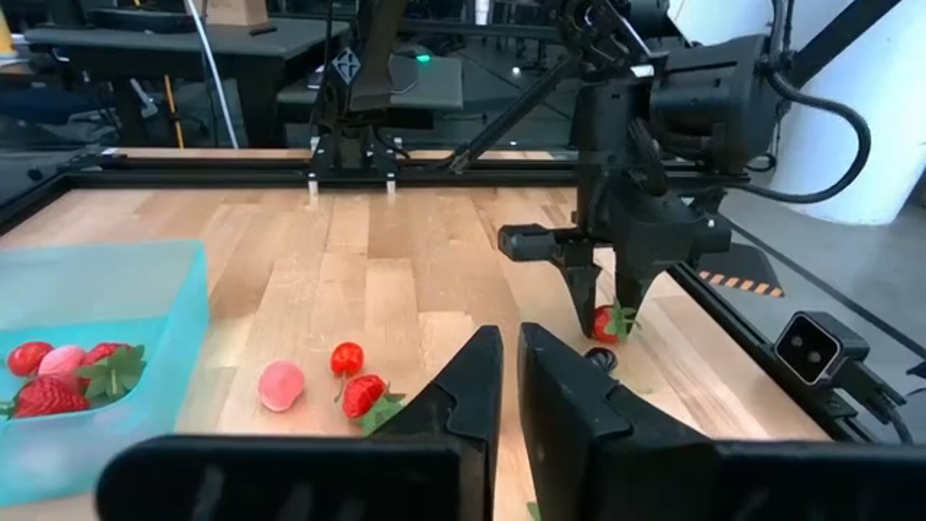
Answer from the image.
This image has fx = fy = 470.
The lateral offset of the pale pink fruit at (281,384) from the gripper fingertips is 136 mm left.
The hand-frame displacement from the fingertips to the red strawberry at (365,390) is 77 mm left, 125 mm down and 162 mm forward.
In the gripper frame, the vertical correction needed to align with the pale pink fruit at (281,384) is 127 mm down.
